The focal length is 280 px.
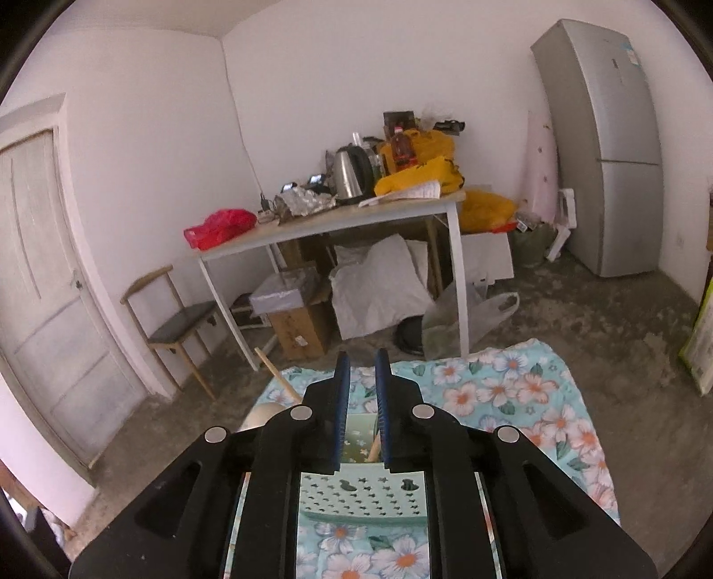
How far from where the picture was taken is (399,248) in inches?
54.75

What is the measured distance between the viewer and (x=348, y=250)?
149.6 cm

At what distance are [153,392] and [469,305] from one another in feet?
6.447

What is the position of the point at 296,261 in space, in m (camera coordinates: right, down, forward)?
(-0.446, -0.210, 1.766)

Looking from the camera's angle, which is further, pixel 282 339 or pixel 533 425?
pixel 282 339

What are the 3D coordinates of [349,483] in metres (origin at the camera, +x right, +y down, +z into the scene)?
(-0.013, 0.175, 0.207)

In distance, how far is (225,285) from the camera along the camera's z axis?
1842 millimetres

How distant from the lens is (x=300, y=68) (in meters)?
1.588

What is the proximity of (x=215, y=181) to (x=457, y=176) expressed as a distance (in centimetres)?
183.9

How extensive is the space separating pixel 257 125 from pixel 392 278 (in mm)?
1803

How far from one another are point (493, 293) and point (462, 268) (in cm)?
80.3

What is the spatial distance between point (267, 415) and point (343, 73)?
2.180 meters

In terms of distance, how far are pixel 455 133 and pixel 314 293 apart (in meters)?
1.310

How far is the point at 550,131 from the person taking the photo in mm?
1322

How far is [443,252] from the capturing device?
1.548m

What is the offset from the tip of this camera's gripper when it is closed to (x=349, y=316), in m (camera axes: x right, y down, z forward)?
(-0.078, 0.081, 1.271)

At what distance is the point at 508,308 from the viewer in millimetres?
989

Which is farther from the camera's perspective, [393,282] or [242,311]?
[242,311]

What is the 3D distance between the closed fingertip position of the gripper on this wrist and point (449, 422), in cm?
6.3

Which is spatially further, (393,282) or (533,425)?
(393,282)

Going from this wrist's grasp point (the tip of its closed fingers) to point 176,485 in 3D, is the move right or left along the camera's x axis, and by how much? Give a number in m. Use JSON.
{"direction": "left", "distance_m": 0.048}

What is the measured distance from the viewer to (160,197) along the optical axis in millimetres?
1321

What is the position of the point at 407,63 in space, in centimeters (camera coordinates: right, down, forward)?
(30.5, -162.2, 140.9)

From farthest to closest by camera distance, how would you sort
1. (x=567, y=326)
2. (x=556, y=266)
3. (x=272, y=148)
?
(x=272, y=148)
(x=556, y=266)
(x=567, y=326)

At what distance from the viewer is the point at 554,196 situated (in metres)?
1.474

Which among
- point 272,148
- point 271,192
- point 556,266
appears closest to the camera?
point 556,266

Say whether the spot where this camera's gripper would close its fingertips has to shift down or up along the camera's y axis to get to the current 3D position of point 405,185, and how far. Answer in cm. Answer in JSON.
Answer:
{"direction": "up", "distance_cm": 34.0}
